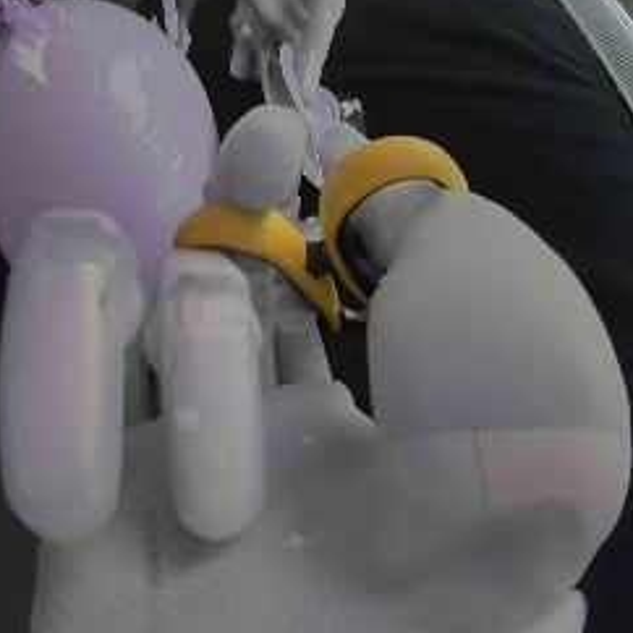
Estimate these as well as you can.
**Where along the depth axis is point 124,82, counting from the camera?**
Point 124,82 sits 5.7 inches from the camera.

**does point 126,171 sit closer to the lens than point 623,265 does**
Yes.

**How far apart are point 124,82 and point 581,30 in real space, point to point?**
The real-world distance between point 124,82 and point 581,30 is approximately 78.3 inches.

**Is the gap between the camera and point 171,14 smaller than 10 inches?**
No.

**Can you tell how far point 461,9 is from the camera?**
By my estimate, point 461,9 is 45.6 inches from the camera.

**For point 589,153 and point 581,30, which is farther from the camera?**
Of point 589,153 and point 581,30, the camera is farther from point 581,30.

